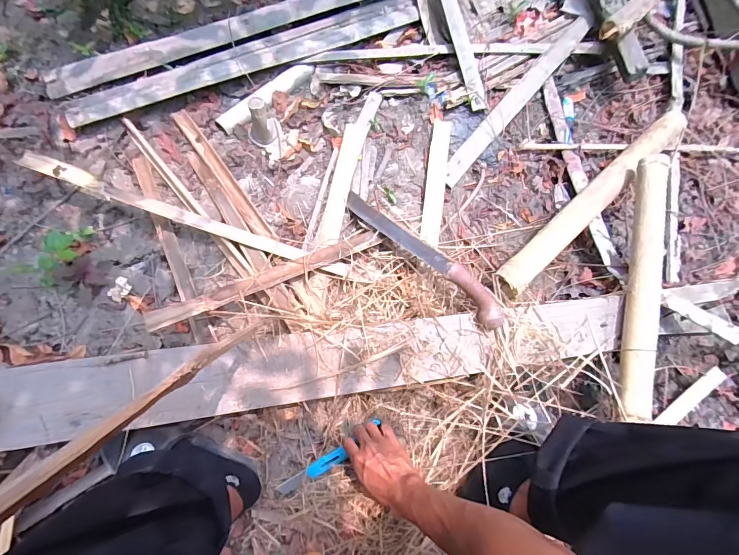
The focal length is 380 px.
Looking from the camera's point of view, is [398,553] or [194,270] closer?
[398,553]

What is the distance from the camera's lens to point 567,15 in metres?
1.010

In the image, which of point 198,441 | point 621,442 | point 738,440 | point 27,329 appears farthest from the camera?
point 27,329

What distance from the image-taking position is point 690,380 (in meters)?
0.710

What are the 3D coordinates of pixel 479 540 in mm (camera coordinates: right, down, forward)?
(104, 250, 364)

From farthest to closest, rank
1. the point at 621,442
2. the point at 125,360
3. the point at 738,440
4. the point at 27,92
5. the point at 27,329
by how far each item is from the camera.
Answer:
the point at 27,92, the point at 27,329, the point at 125,360, the point at 621,442, the point at 738,440

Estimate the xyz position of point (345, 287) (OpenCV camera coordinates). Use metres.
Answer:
(-0.044, 0.019, 0.719)

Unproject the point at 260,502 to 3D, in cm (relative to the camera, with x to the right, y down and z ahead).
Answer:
(-18.7, 38.5, 65.8)

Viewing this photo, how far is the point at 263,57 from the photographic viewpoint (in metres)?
0.904

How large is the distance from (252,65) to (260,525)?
0.951 m

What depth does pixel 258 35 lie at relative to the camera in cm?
94.0

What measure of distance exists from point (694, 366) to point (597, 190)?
1.295 feet

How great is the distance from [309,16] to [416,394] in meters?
0.934

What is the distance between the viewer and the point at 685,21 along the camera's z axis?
1.091m

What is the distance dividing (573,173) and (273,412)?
0.800 meters

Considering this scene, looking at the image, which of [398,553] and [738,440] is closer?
[738,440]

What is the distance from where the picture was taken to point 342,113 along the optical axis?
0.903 metres

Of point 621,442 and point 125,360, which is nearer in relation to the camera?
point 621,442

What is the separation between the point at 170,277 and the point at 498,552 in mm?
711

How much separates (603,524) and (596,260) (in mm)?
537

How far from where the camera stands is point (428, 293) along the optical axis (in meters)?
0.701

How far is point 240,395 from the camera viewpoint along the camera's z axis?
56.8 centimetres

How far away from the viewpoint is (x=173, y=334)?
0.728 metres
